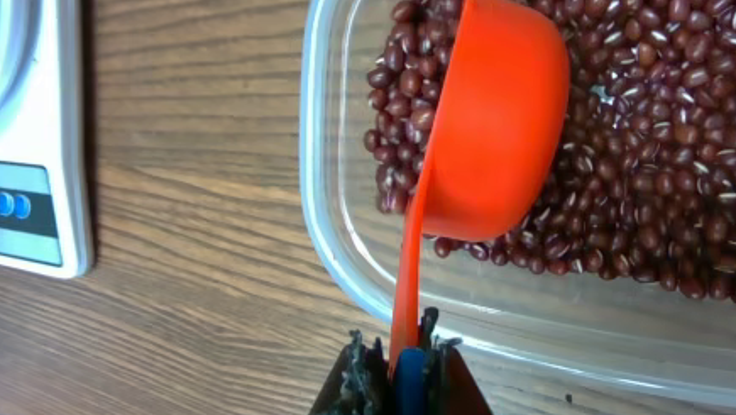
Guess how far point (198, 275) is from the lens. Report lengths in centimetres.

28.3 cm

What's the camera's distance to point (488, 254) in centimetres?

17.6 cm

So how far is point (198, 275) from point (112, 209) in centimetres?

6.5 cm

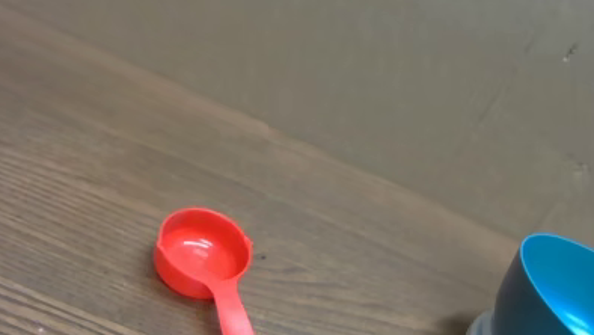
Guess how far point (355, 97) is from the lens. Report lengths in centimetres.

59.6 cm

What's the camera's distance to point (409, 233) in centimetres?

52.2 cm

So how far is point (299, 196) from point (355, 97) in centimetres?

16.5 cm

